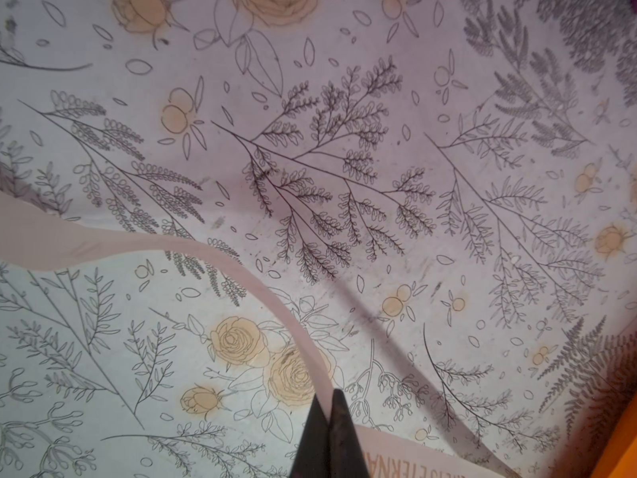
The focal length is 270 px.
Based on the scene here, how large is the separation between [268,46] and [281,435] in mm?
194

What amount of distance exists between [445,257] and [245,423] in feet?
0.481

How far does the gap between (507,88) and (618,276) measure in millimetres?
144

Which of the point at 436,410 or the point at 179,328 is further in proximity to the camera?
the point at 436,410

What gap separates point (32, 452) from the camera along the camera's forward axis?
0.465 ft

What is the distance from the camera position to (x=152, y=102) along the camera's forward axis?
0.119 metres

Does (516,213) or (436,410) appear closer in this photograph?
(516,213)

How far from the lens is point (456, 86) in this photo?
0.434 feet

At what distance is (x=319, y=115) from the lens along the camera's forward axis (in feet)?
0.418

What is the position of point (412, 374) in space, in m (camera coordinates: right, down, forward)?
(0.060, 0.080, 0.162)

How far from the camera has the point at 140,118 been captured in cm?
11.9

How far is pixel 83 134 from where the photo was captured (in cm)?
11.8

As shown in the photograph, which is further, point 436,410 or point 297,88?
point 436,410

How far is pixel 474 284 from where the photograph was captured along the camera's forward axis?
15.5 cm

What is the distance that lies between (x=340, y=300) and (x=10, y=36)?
169mm

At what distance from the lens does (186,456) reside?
154 mm

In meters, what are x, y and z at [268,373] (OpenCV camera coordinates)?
(-0.028, 0.071, 0.150)

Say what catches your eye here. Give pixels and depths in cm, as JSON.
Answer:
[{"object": "ribbon", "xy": [82, 244], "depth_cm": 12.6}]
